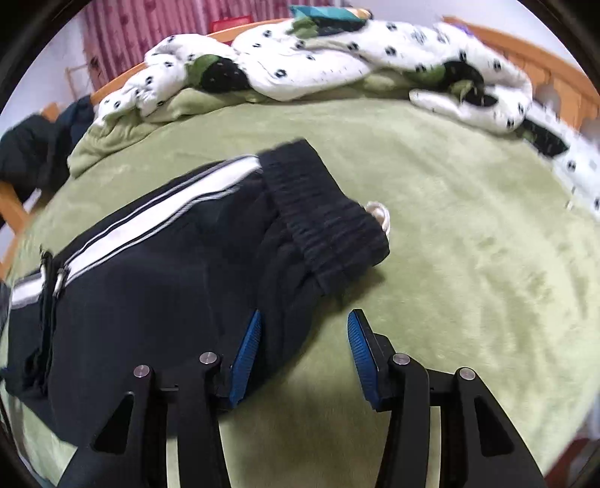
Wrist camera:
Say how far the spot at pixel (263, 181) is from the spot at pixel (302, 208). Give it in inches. 1.8 in.
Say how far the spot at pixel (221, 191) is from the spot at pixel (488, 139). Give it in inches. 19.9 in.
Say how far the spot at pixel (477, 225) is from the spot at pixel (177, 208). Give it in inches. 12.0 in.
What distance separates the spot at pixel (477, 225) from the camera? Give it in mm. 189 mm.
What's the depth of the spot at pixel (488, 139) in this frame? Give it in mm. 321 mm.
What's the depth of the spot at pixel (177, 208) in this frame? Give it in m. 0.202 m.
